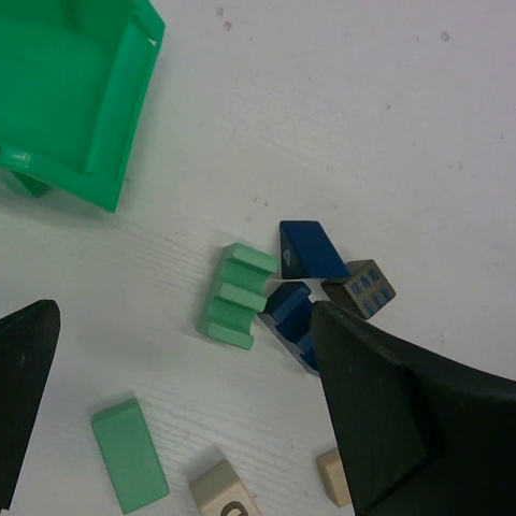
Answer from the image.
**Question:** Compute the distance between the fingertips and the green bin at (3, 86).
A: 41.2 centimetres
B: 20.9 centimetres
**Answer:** B: 20.9 centimetres

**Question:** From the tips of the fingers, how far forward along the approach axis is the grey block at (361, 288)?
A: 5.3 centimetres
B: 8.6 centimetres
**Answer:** B: 8.6 centimetres

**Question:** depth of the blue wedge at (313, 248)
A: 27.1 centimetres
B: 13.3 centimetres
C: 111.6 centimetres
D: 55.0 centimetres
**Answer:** A: 27.1 centimetres

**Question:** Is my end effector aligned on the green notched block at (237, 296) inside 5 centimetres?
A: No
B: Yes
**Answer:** A: No

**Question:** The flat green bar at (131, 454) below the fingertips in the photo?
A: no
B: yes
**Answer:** B: yes

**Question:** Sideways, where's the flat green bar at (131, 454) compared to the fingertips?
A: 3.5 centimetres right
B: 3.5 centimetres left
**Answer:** B: 3.5 centimetres left

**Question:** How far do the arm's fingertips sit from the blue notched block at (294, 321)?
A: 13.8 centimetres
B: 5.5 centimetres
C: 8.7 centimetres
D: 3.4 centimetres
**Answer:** A: 13.8 centimetres

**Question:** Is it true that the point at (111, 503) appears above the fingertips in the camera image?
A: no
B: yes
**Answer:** A: no

